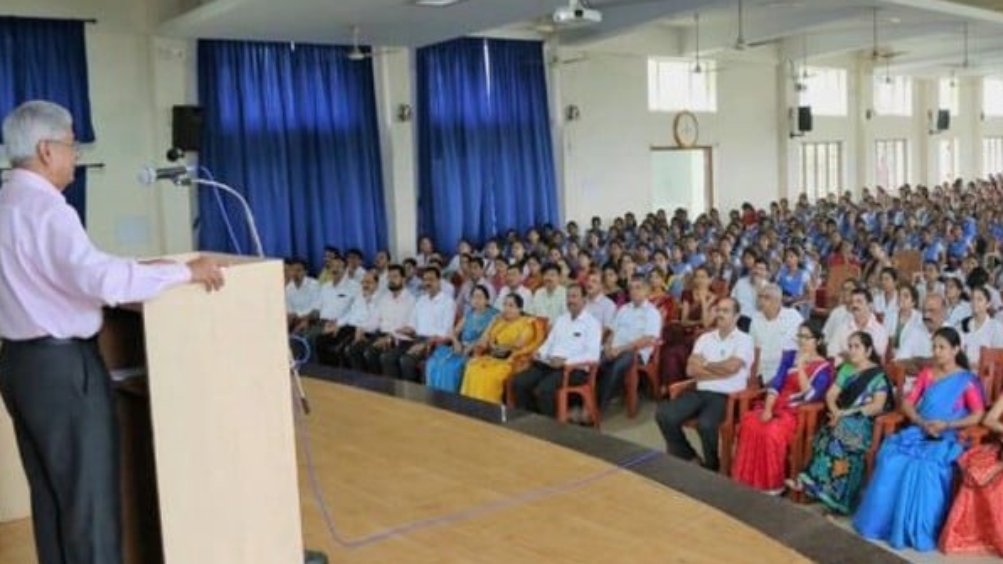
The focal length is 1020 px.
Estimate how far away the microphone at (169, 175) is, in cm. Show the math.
Edge pixels: (140, 175), (199, 177)
Actual size across the line of sight ≈ 14.4 cm
Apparent size = √((199 - 140)² + (177 - 175)²) = 59 px
Depth = focal length × actual size / apparent size = 1020 × 14.4 / 59 = 248.9 cm
